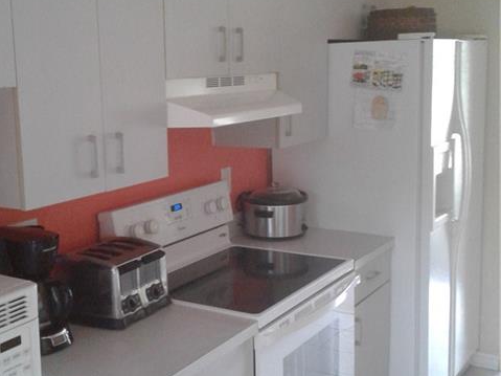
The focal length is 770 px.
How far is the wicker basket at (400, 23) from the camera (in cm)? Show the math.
Endpoints: (364, 26), (436, 20)
True span ≈ 32.6 cm
Apparent span = sqrt((436 - 364)^2 + (26 - 20)^2) = 72 px
Depth = focal length * true span / apparent span = 770 * 32.6 / 72 = 348.6 cm
